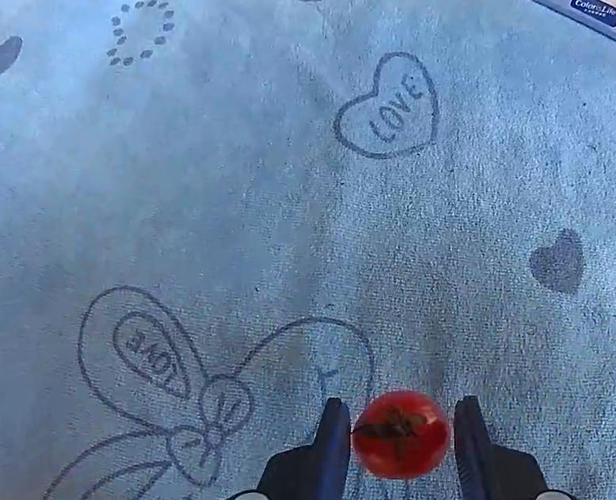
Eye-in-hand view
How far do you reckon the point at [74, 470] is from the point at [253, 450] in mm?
~90 mm

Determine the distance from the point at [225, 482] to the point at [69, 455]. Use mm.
~80 mm

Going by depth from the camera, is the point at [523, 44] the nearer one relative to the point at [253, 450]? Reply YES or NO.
NO

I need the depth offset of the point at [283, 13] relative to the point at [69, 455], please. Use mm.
~102 mm

